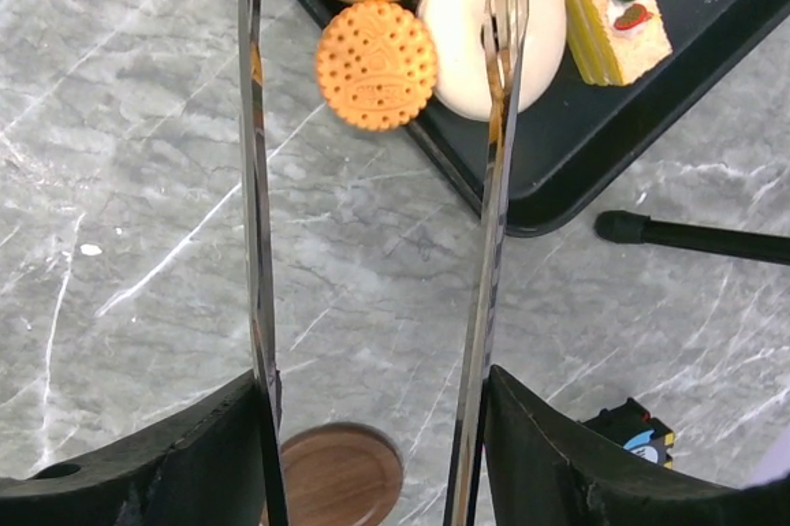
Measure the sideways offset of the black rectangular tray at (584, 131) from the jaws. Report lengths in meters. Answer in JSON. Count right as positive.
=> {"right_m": 0.102}
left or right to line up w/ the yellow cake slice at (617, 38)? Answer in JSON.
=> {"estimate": "right"}
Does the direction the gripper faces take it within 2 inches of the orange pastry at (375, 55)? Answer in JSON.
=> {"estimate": true}
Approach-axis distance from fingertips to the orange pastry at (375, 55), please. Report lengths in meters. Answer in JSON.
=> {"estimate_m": 0.124}
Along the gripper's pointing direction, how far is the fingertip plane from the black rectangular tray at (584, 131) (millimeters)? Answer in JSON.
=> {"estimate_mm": 172}
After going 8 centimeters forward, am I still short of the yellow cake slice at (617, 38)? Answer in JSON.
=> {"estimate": true}
